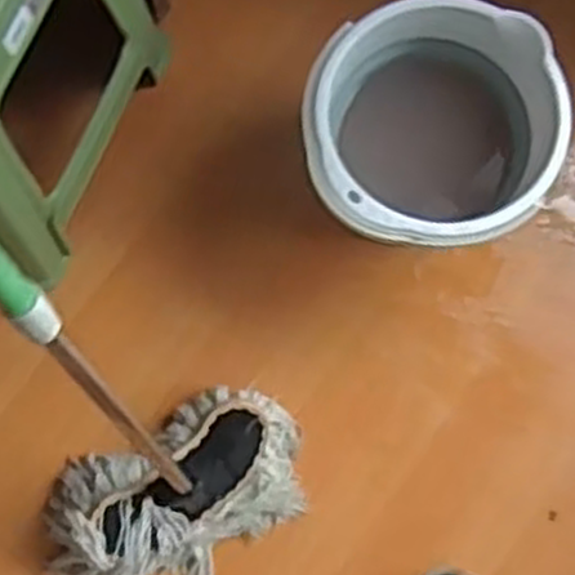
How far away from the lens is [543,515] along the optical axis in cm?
133.7

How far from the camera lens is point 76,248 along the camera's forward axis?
1.338m

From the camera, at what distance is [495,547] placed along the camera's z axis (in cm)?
131.4

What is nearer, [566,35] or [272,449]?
[272,449]

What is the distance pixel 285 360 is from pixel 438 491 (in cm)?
25.2

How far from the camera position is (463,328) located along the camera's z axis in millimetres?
1376

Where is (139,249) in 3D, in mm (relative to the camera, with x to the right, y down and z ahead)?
(-197, -50, 1352)

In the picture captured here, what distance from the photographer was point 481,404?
4.351 feet

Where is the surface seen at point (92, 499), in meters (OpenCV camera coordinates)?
(-0.233, 0.252, 1.209)

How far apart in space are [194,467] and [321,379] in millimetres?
206

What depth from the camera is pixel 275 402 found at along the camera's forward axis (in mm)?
1287

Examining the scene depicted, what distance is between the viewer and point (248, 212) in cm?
135.4

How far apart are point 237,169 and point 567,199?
447 mm

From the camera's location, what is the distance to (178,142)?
1.372 meters

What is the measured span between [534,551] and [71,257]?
70.0cm

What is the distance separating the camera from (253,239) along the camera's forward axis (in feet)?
4.423

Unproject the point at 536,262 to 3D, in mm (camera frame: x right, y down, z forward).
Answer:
(332, -34, 1409)

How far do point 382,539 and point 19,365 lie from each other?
510 millimetres

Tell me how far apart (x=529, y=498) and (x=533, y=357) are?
18.5 cm
